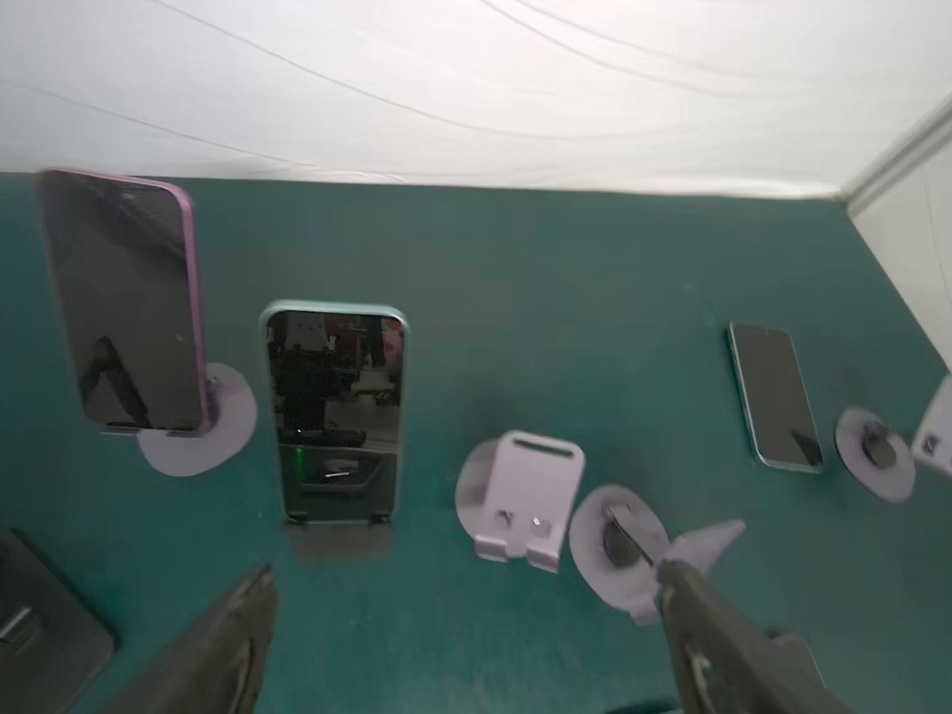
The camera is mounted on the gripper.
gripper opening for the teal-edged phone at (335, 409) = 7.0 centimeters.
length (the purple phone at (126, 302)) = 14.8 centimeters.
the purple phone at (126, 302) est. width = 7.6 centimeters.
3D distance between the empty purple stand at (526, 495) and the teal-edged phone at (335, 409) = 14.0 centimeters.
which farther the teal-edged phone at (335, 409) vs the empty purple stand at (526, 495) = The empty purple stand.
